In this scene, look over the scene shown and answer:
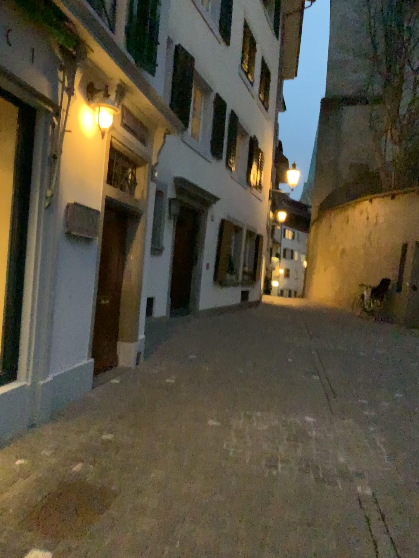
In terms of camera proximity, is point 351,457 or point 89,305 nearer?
point 351,457

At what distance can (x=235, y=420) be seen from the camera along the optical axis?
4.00 metres

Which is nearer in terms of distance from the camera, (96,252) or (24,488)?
(24,488)

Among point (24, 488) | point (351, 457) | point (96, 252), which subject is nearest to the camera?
point (24, 488)

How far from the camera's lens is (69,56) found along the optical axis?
350cm

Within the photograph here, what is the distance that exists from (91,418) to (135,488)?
113 centimetres

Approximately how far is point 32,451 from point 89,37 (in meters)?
2.97

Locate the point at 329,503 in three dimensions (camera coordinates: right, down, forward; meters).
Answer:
(0.71, 1.36, 2.75)

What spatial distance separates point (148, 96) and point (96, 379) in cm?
295

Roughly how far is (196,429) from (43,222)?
6.56ft

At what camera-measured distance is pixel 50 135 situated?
3.50 meters

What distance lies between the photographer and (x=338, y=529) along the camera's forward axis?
2.48m

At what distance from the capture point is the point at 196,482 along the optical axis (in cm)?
284

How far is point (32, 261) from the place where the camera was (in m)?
3.47

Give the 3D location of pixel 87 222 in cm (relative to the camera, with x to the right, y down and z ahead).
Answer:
(-108, -45, 413)

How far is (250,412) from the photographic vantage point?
4277 mm

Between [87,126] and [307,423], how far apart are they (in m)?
3.22

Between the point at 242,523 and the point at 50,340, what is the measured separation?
81.3 inches

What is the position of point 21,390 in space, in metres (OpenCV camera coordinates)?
(-1.36, 0.86, 3.40)

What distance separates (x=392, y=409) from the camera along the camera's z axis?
4.62 m

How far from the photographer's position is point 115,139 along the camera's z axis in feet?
14.7

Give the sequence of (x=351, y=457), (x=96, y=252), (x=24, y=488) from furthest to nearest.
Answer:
(x=96, y=252)
(x=351, y=457)
(x=24, y=488)
